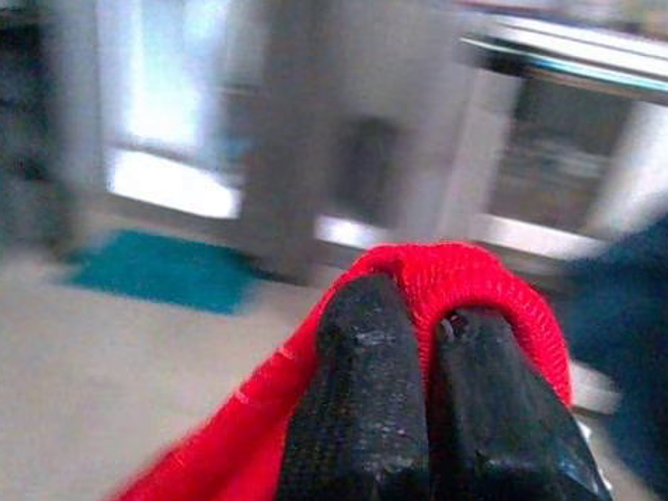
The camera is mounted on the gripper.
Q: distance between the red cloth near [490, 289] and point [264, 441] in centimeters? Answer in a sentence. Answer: My estimate is 5 centimeters.
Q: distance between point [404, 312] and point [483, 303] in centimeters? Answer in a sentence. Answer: My estimate is 1 centimeter.
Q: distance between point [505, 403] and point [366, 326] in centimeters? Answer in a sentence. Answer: My estimate is 2 centimeters.
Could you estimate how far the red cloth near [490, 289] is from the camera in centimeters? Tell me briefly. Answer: Looks like 8 centimeters.
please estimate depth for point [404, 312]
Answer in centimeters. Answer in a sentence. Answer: It's 8 centimeters away.
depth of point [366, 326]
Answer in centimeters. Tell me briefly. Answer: 7 centimeters, roughly.
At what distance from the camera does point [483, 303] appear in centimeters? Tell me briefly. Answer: Around 8 centimeters.
